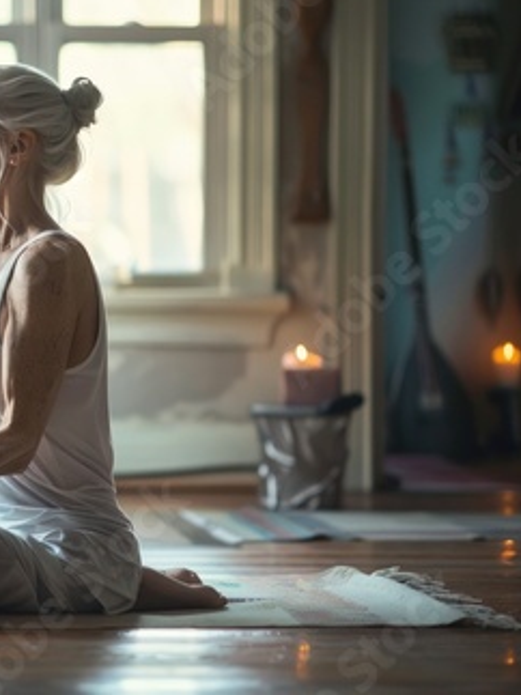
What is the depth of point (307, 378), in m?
5.16
